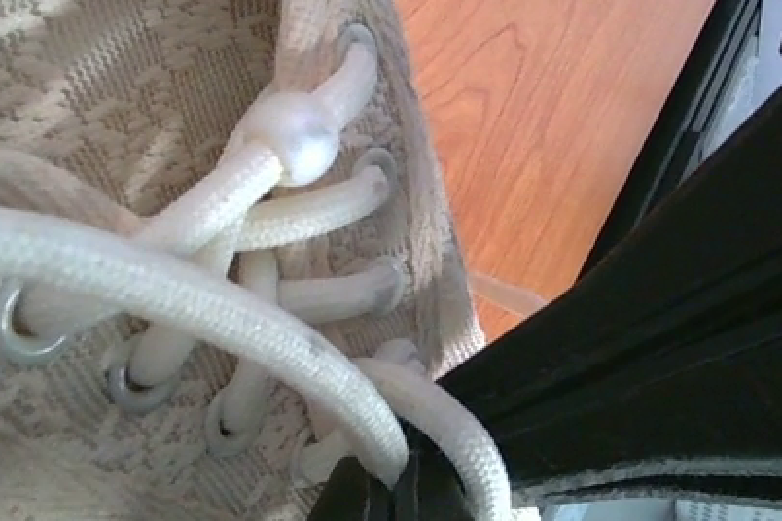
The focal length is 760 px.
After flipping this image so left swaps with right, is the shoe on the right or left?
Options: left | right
right
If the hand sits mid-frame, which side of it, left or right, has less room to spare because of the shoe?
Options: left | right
left
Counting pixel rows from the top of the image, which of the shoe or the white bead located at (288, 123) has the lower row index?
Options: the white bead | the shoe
the white bead
